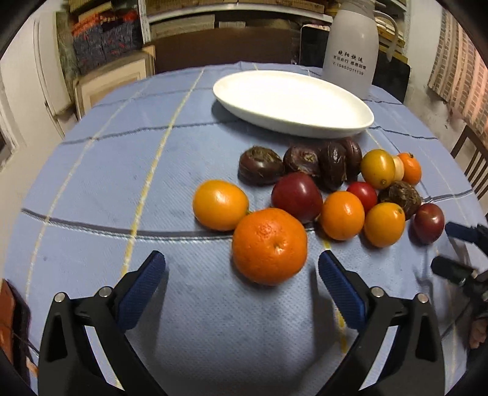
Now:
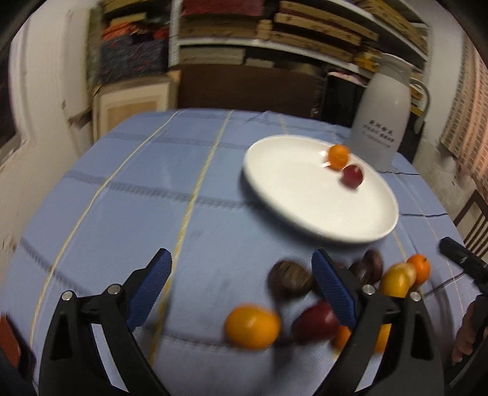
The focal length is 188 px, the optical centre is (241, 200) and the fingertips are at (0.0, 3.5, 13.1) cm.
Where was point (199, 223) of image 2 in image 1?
[174, 141]
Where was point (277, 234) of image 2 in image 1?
[248, 136]
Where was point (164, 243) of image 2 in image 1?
[144, 161]
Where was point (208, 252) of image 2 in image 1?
[182, 158]
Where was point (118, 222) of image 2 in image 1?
[104, 160]
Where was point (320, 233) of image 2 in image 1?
[291, 128]
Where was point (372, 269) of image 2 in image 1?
[346, 150]
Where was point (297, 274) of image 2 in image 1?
[264, 153]
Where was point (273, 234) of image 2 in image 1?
[244, 137]
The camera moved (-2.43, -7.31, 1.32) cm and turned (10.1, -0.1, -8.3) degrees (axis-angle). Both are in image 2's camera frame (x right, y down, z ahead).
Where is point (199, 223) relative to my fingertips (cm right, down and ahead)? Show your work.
In image 1: (174, 141)
Lens distortion: too large to triangulate
Depth by eye ≈ 21.3 cm
Right of the camera ≈ -4.9 cm
Down from the camera ≈ 2.7 cm
Offset = (right, down, depth) - fingertips = (-4.9, 2.7, 21.3) - (0.0, 3.5, 13.1) = (-4.9, -0.8, 8.2) cm
If I closed now, would that point be between the fingertips? no
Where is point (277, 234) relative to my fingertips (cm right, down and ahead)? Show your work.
In image 1: (248, 136)
Lens distortion: small
Corrected for the turn = (248, 136) rotated by (-10.1, 0.1, 8.3) degrees = (254, 173)
Shift in y = 173 - 234 = -61 px
Pixels from centre = 173 - 200 = -27 px
Depth = (focal length * move down - pixels from centre * move ahead) / shift = (188 * (-7.31) - (-27) * 1.32) / (-61) = (-1374.28 - (-35.64)) / (-61) = -1338.64 / (-61) = 21.9 cm
Right of the camera = (x - centre x) * depth / focal length = (277 - 241) * 21.9 / 188 = 4.2 cm
Down from the camera = (y - centre y) * depth / focal length = (234 - 200) * 21.9 / 188 = 4.0 cm
Offset = (right, down, depth) - fingertips = (4.2, 4.0, 21.9) - (0.0, 3.5, 13.1) = (4.2, 0.5, 8.8) cm
If I closed now, would that point be between the fingertips? no
